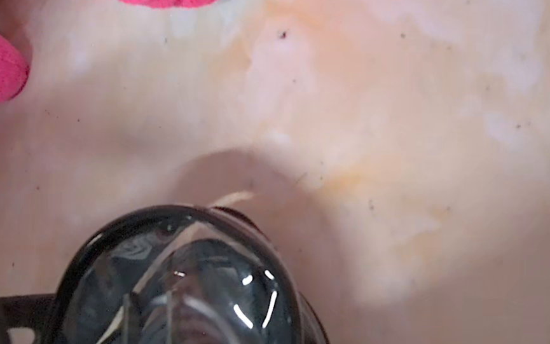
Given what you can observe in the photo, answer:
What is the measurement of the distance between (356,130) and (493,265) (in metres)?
0.046

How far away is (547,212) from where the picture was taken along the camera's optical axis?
88 millimetres

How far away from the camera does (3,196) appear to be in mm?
216

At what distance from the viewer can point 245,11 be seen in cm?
14.6

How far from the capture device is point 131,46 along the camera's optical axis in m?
0.179

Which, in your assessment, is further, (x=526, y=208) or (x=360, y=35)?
(x=360, y=35)

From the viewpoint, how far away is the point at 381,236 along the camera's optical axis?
10.6 centimetres

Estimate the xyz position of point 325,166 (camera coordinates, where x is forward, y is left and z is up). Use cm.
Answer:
(11.8, -1.4, 0.1)

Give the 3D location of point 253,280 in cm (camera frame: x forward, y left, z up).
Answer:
(10.0, 0.5, -2.4)

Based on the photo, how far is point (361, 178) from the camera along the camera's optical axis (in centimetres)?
11.2

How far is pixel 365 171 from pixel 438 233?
0.94 inches

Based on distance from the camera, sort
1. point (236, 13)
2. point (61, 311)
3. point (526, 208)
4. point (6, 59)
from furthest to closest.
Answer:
point (6, 59) > point (236, 13) > point (61, 311) > point (526, 208)

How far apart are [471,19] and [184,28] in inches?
3.94

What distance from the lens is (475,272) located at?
0.093 meters

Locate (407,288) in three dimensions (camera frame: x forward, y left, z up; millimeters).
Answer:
(100, -32, -26)

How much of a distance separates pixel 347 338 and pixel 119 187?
10.5cm

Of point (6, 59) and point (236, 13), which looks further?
point (6, 59)

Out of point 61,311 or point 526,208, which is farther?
point 61,311

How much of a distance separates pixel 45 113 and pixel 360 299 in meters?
0.175

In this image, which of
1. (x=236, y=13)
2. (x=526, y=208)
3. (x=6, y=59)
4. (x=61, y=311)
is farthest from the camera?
(x=6, y=59)

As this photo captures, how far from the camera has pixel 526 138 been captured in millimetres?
93

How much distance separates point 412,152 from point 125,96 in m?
0.119

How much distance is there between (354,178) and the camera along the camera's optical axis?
113 millimetres
